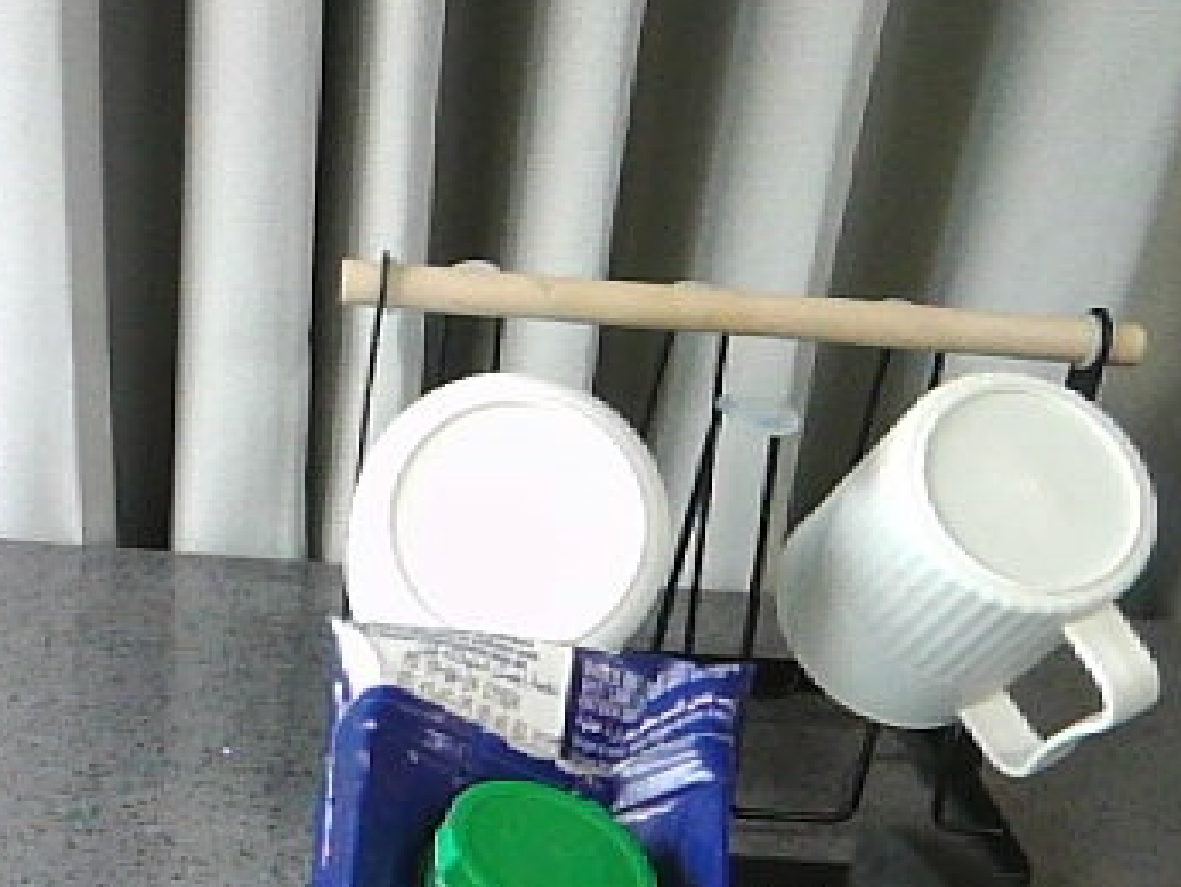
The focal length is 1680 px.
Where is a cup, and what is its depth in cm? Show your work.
Pixel: (980, 542)
Endpoints: (869, 718), (1136, 452)
Apparent size = sqrt((1136 - 869)^2 + (718 - 452)^2) = 377 px
True size: about 11.0 cm
Distance = focal length * true size / apparent size = 1680 * 11.0 / 377 = 49.0 cm
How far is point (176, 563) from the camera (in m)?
0.69
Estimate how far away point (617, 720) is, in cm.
24.8
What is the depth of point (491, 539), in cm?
44.3
